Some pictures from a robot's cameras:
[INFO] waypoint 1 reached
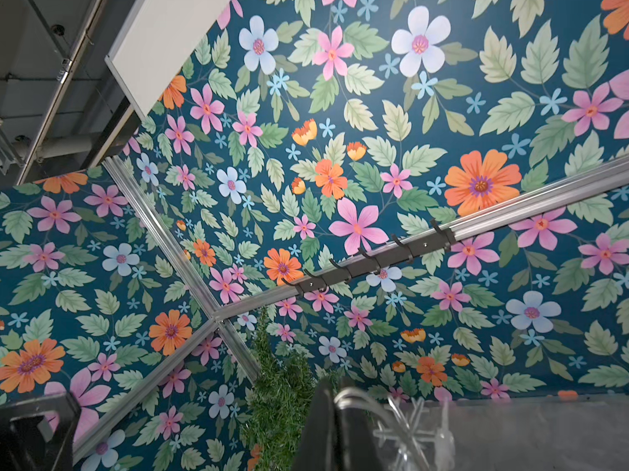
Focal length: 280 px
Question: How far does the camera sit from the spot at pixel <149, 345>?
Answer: about 815 millimetres

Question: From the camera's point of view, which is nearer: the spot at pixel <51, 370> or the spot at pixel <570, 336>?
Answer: the spot at pixel <570, 336>

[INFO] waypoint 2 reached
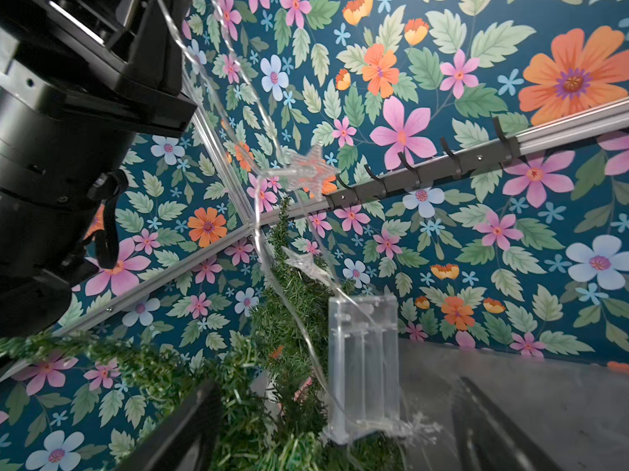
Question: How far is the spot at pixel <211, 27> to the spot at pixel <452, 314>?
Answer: about 882 millimetres

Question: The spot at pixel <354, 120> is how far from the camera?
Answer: about 579 millimetres

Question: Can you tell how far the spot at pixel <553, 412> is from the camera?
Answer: about 444 millimetres

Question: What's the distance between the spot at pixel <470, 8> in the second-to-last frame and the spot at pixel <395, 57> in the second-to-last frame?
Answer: about 112 millimetres

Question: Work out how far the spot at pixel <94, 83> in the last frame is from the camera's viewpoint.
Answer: about 143 millimetres

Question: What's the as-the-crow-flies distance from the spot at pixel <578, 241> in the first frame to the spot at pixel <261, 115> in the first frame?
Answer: about 615 millimetres

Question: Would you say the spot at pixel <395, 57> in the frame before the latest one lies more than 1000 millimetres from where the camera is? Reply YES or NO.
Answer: NO

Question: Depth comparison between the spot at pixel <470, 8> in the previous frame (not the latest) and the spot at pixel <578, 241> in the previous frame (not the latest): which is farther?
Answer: the spot at pixel <578, 241> in the previous frame (not the latest)

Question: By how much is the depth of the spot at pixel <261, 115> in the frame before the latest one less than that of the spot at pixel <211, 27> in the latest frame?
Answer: 119 millimetres

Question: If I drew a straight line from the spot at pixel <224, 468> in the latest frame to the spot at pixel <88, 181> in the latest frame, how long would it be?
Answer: about 191 millimetres

